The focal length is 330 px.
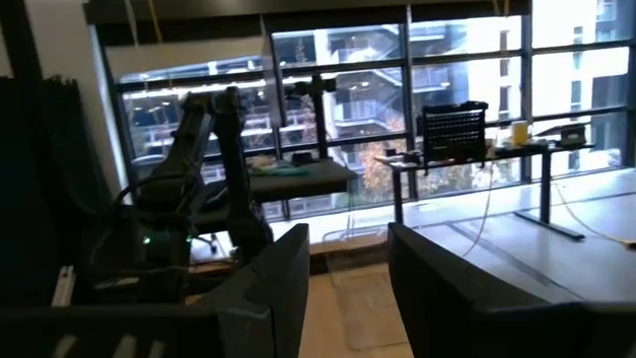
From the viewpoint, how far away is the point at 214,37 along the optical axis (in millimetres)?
3199

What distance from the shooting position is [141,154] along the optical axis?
334.8 centimetres

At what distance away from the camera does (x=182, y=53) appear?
319.1 centimetres

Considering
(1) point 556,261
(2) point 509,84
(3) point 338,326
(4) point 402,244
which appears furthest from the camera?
(2) point 509,84

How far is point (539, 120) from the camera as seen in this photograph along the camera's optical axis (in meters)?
3.958

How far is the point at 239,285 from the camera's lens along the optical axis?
6.5 centimetres

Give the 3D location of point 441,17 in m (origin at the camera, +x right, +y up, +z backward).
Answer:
(1.310, 1.706, -3.447)

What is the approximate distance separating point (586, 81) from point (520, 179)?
1.418 metres

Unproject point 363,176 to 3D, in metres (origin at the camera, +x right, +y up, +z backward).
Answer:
(0.514, 0.022, -3.692)

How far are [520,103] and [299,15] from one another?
106.96 inches

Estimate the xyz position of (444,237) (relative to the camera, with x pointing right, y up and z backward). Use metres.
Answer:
(1.146, -0.531, -2.945)

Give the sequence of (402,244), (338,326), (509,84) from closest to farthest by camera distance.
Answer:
(402,244) → (338,326) → (509,84)

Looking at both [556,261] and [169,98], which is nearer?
[556,261]

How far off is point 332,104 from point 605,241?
8.778 ft

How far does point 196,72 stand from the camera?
3.260 meters

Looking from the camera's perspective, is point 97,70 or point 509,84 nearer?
point 97,70

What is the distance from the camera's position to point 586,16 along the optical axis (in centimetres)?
374.9

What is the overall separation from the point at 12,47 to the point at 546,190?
3.616 m

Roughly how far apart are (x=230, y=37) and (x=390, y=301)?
127.12 inches

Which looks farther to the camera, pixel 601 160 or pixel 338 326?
pixel 601 160

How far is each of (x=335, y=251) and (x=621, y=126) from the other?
5.098 metres

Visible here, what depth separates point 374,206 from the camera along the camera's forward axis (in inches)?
148.24

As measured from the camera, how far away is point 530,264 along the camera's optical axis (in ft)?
7.695
